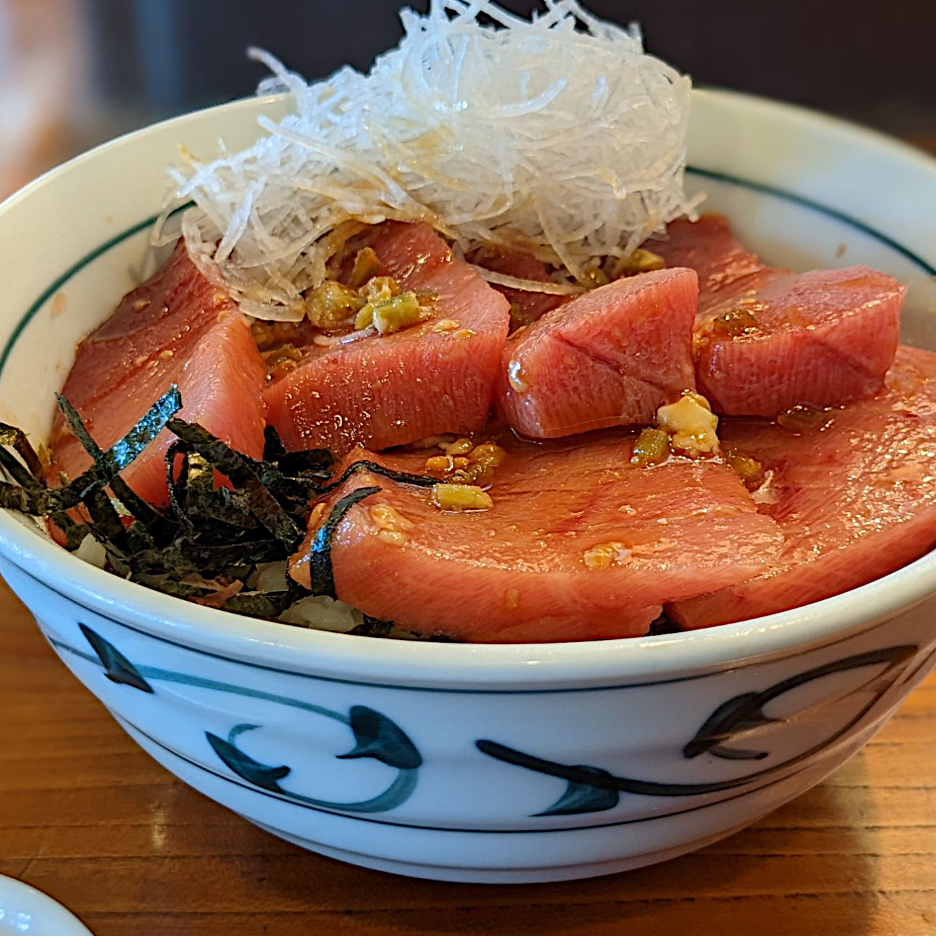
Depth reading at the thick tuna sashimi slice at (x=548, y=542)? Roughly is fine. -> 25 cm.
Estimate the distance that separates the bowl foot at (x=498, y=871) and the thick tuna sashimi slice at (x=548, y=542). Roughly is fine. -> 4 cm.
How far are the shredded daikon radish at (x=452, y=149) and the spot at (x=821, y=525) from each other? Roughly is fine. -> 9 cm.
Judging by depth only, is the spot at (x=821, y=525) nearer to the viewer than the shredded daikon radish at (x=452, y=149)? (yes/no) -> Yes.
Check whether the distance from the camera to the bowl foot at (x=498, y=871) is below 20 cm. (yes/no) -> No.
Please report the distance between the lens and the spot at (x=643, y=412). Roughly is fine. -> 28 cm.
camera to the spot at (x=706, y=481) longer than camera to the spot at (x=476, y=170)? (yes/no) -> No.
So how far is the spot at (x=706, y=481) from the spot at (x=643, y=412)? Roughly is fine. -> 2 cm.
